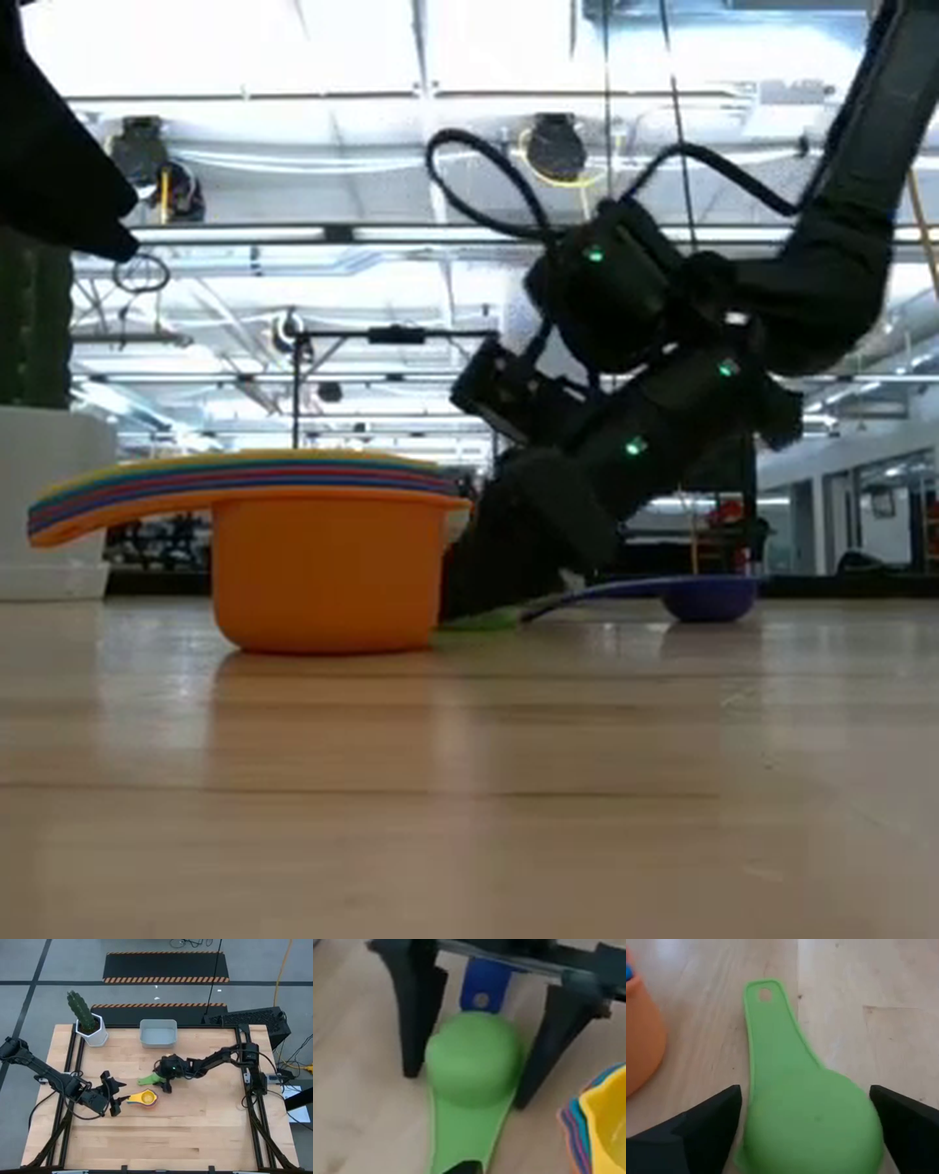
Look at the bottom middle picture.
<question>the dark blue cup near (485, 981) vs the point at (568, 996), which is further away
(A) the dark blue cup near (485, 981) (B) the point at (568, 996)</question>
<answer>(A)</answer>
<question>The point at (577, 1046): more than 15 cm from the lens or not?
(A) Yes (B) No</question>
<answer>(A)</answer>
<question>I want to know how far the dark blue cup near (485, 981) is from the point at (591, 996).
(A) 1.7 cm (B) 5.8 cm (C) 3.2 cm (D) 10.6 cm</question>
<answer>(D)</answer>
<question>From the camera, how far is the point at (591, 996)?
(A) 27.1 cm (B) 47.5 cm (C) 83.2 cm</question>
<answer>(A)</answer>
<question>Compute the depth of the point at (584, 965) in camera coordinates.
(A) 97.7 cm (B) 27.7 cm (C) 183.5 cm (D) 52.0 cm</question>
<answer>(B)</answer>
